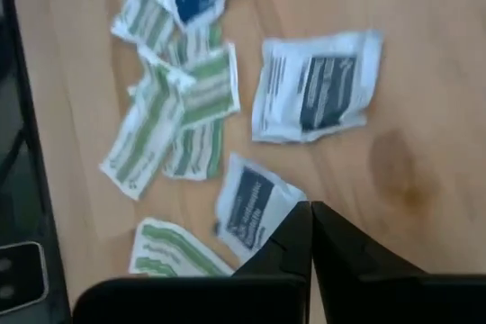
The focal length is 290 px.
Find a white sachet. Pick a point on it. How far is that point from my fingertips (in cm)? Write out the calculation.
Where the fingertips would meet: pixel (313, 212), depth ≈ 10.9 cm
White sachet: pixel (319, 71), depth ≈ 13.1 cm
Ahead = object depth − fingertip depth = 13.1 − 10.9 = 2.2 cm
Right of the fingertips ≈ 0.5 cm
Down from the fingertips ≈ -6.0 cm
Distance = √(ahead² + right² + down²) = √(2.2² + 0.5² + (-6.0)²) = 6.4 cm
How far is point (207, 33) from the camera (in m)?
0.159
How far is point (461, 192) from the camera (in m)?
0.107
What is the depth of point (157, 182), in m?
0.179
